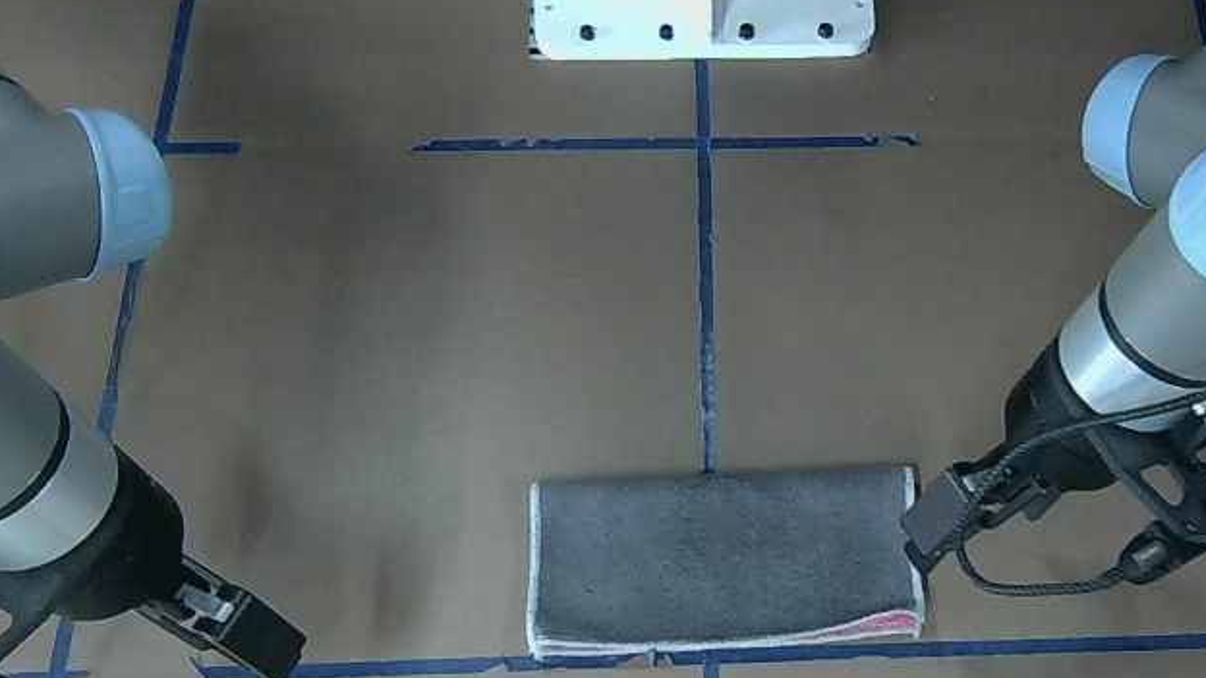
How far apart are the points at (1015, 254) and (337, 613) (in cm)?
52.9
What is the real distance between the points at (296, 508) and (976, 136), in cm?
55.9
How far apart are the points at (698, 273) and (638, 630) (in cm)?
27.6
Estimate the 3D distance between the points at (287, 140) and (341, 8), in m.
0.129
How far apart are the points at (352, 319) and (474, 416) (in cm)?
11.7
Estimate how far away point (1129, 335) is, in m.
0.610
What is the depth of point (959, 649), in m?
0.842
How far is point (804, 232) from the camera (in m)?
0.966
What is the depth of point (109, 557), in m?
0.587
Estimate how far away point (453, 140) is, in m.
0.982
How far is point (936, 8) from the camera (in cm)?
106.2
